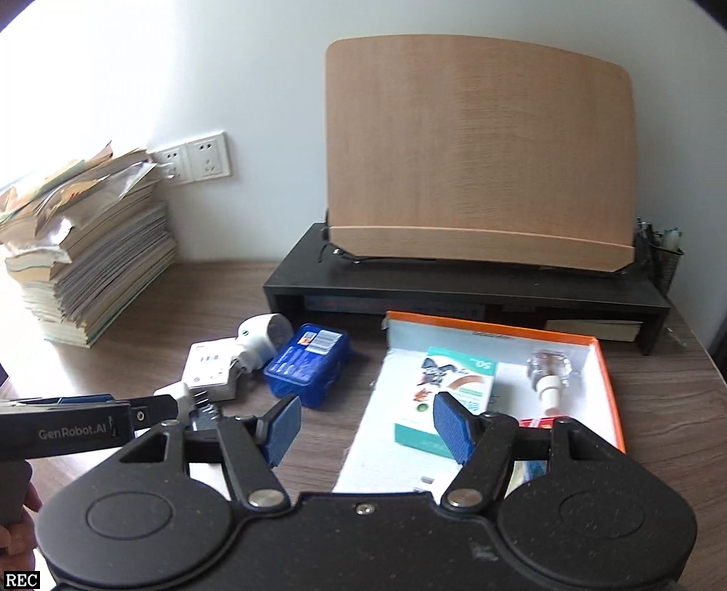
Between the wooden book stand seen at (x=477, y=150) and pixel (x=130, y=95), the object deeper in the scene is pixel (x=130, y=95).
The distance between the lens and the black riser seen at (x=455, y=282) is 13.9 inches.
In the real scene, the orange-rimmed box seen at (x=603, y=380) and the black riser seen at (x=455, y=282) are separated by 7.4 inches, point to point.
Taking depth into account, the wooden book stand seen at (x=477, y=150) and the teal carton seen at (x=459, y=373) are 9.7 inches apart.
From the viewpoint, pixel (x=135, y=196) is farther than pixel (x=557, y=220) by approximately 6.3 inches.
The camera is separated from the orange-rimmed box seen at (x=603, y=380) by 10.1 inches.
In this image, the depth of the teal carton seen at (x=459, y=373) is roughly 11.9 inches.
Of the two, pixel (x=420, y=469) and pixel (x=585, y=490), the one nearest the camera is pixel (x=585, y=490).
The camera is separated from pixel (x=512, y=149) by 12.8 inches.
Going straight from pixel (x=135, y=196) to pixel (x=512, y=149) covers 24.9 inches.
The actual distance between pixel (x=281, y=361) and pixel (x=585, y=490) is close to 12.4 inches.
